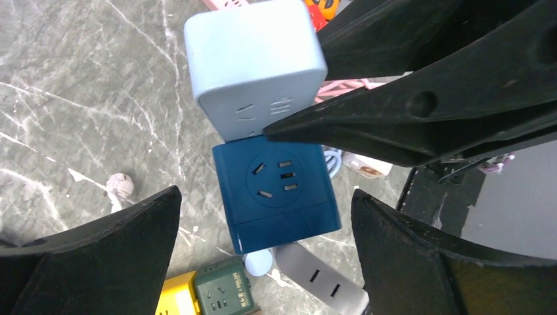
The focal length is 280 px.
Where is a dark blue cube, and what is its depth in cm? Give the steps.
Pixel: (276, 191)
Edges: (222, 201), (328, 176)
Size in pixels = √((328 - 222)² + (201 - 176)²) = 109 px
Real size ≈ 5.7 cm
Distance from the camera = focal length × real size / size in pixels = 280 × 5.7 / 109 = 14.6 cm
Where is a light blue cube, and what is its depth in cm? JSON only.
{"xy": [253, 65], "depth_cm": 8.3}
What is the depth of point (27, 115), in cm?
35.6
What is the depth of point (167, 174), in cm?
38.2
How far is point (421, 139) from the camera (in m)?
0.12
